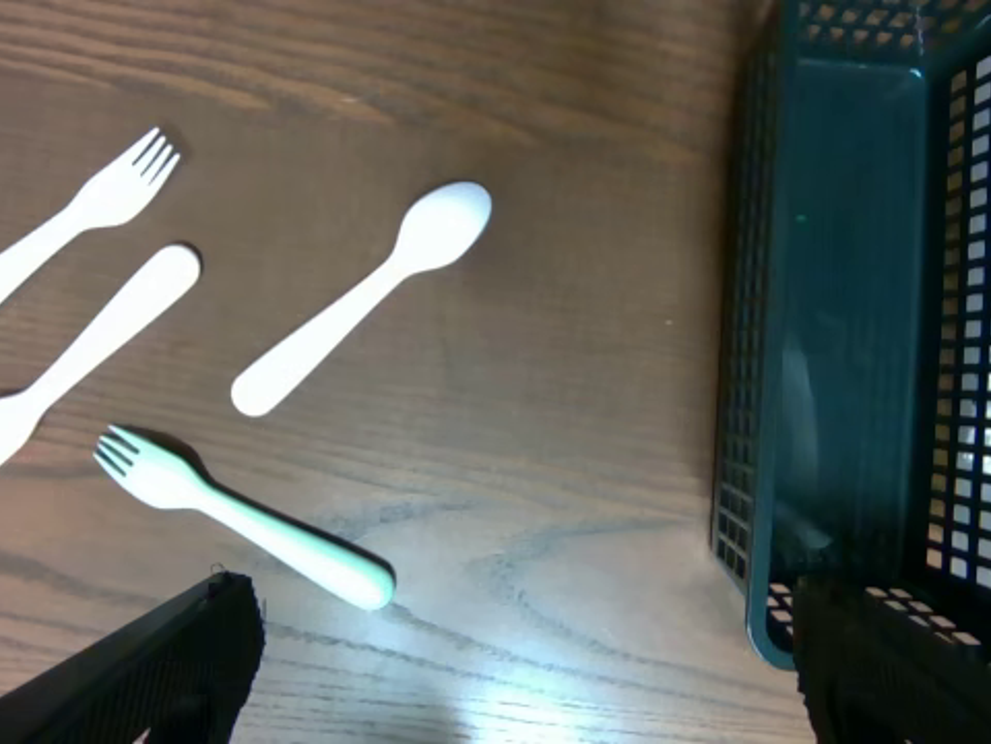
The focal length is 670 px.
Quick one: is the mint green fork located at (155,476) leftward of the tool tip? yes
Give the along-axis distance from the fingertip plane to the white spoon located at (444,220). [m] Something like 0.255 m.
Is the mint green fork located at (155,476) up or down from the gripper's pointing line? You'd move down.
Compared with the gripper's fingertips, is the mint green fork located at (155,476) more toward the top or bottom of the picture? The mint green fork located at (155,476) is closer to the top edge than the gripper's fingertips.
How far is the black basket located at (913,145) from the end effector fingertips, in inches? Roughly 14.0 in.
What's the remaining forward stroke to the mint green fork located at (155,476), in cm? Roughly 19.1 cm.
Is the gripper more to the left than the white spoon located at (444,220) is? no
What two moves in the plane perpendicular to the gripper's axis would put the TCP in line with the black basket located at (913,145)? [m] You'd move 0.205 m to the right and 0.026 m up.
